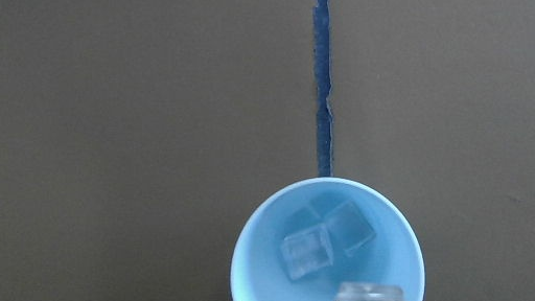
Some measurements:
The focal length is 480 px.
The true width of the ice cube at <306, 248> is 2.6 centimetres.
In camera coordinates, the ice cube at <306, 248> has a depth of 26.3 centimetres.
